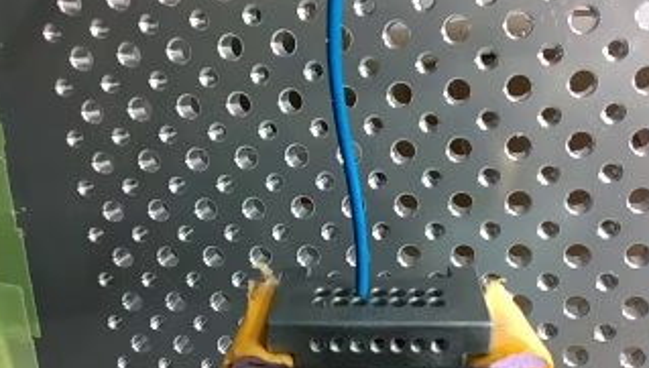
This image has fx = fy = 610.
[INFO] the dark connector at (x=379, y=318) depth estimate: 10.8 cm.
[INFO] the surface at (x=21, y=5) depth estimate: 24.3 cm.
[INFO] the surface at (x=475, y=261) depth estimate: 22.3 cm.
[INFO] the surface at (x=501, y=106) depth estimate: 20.7 cm.
